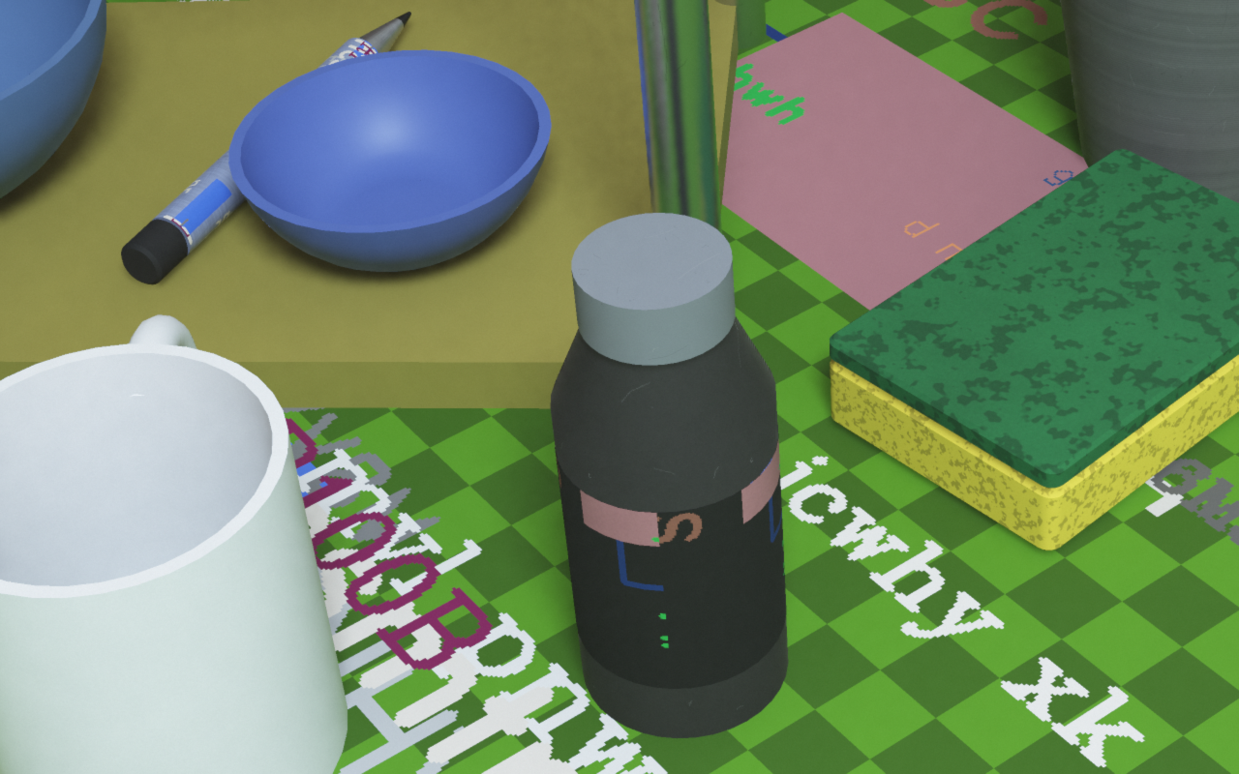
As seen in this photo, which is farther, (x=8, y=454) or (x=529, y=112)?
(x=529, y=112)

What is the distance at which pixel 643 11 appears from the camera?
1.665 ft

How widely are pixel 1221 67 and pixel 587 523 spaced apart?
0.221 meters

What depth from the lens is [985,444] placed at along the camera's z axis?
1.746 ft

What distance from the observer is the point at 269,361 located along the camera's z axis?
0.587 meters

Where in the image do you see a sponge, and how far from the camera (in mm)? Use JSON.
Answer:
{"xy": [1057, 350], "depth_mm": 551}

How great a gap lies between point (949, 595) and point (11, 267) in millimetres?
259

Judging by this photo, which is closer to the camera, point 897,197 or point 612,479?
point 612,479

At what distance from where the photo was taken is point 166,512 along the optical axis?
518 millimetres

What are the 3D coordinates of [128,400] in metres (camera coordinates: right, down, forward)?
(-0.101, 0.003, 0.498)

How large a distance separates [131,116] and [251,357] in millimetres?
120

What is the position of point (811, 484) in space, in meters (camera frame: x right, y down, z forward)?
(0.044, 0.022, 0.560)

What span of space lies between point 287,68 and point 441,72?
0.072 m

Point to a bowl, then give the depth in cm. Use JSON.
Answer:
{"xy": [392, 157], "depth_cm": 64.0}

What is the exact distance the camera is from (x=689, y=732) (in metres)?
0.502

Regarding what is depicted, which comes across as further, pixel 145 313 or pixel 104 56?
pixel 104 56

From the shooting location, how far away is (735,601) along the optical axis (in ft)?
1.583

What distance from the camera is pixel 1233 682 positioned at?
0.504 meters

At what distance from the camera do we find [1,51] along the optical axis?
68.2 centimetres
